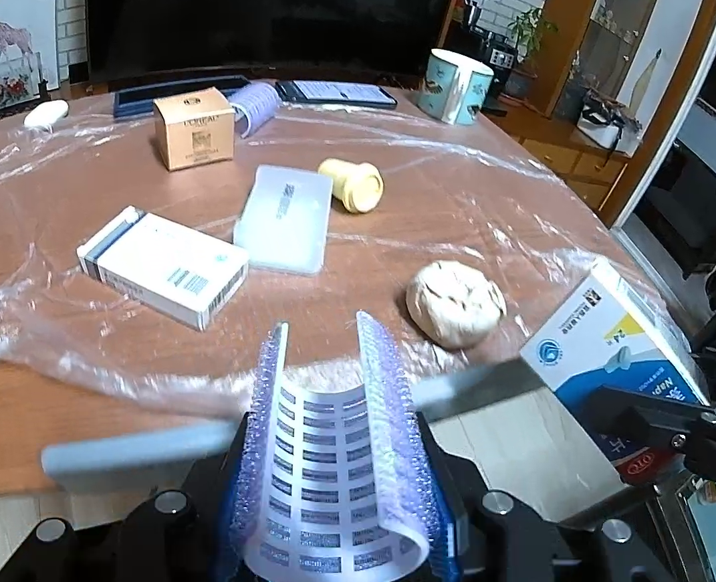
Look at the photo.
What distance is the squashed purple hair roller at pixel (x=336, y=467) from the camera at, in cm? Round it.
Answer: 8 cm
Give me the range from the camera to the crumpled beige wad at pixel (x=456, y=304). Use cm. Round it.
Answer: 22 cm
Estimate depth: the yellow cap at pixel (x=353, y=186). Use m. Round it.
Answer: 0.28 m
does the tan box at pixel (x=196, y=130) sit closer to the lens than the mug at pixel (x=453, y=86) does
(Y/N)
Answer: Y
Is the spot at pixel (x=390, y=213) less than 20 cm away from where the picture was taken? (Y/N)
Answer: N
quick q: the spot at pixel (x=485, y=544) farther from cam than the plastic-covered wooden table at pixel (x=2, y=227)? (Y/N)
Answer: N
